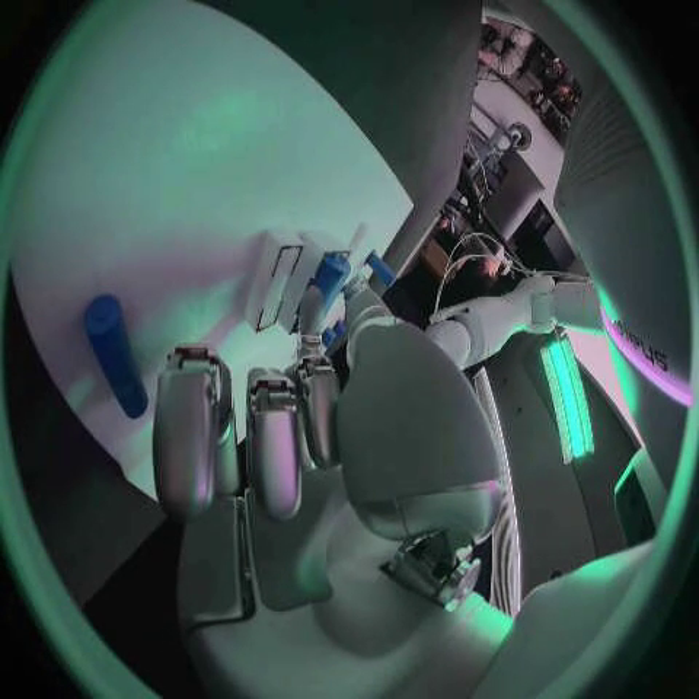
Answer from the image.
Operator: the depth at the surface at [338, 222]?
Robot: 14.7 cm
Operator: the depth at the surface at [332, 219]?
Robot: 13.7 cm
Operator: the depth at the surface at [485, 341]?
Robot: 35.1 cm
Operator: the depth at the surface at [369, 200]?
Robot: 16.2 cm
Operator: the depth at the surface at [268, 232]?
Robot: 9.6 cm
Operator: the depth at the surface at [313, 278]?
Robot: 13.4 cm
